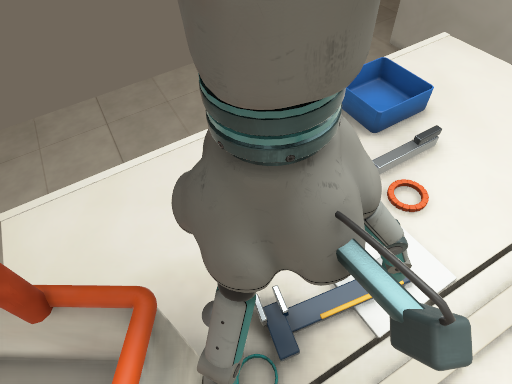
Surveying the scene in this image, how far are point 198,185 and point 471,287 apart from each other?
15.97 inches

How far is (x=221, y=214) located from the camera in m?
0.147

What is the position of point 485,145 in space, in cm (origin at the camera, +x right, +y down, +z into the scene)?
(38.7, -7.8, 54.7)

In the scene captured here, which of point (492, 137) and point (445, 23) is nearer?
point (492, 137)

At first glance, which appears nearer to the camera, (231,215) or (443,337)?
(443,337)

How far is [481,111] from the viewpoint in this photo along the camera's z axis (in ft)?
1.966

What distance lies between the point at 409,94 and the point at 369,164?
21.17 inches

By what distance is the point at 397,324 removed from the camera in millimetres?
131

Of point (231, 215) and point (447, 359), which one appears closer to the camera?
point (447, 359)

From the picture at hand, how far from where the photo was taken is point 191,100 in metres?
1.885

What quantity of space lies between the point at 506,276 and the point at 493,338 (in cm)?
9.8

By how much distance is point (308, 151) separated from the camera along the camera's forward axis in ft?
0.423

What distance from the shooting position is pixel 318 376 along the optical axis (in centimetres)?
35.5

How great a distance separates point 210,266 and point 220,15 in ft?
0.377

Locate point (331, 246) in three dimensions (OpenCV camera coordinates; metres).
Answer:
(0.034, 0.025, 0.147)

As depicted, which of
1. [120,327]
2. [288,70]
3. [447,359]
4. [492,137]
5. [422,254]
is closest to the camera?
[288,70]

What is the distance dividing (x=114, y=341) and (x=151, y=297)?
119mm

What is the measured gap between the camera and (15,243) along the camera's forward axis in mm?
489

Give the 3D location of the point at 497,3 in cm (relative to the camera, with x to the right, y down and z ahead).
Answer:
(111.4, -86.9, 149.4)

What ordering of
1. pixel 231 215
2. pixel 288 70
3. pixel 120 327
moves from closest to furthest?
pixel 288 70
pixel 231 215
pixel 120 327

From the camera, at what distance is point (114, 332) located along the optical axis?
276 millimetres

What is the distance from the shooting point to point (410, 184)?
49.7cm

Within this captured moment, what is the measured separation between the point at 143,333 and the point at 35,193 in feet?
5.356
